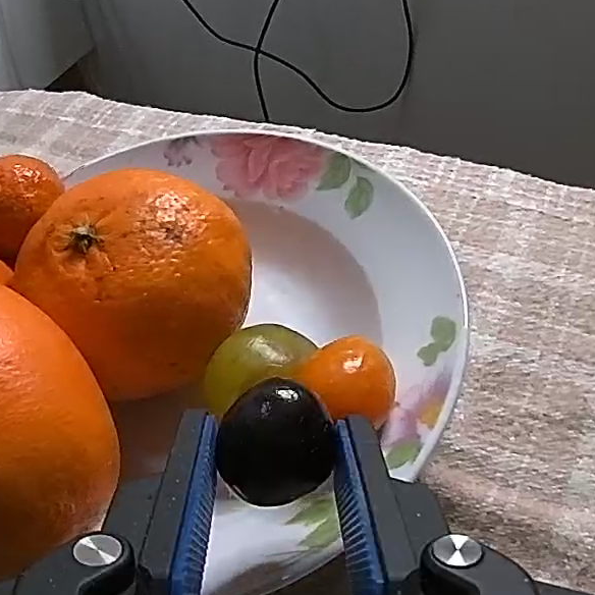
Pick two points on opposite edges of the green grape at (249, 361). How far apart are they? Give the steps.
True span ≈ 3.2 cm
Opposite edges: (200, 391), (298, 333)
Apparent span = sqrt((298 - 200)^2 + (391 - 333)^2) = 114 px
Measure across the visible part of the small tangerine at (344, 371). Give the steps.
True span ≈ 2.4 cm
Opposite edges: (319, 348), (391, 413)
Apparent span = sqrt((391 - 319)^2 + (413 - 348)^2) = 97 px
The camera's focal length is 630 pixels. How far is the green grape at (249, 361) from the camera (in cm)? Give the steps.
Depth = focal length * true span / apparent span = 630 * 3.2 / 114 = 17.7 cm
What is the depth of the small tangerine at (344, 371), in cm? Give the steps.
Depth = focal length * true span / apparent span = 630 * 2.4 / 97 = 15.6 cm
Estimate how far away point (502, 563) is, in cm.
7.4
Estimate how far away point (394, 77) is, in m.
0.557
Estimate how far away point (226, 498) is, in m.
0.165
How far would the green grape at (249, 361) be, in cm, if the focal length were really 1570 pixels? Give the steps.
Depth = focal length * true span / apparent span = 1570 * 3.2 / 114 = 44.1 cm
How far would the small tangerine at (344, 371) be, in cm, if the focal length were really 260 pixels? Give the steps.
Depth = focal length * true span / apparent span = 260 * 2.4 / 97 = 6.4 cm
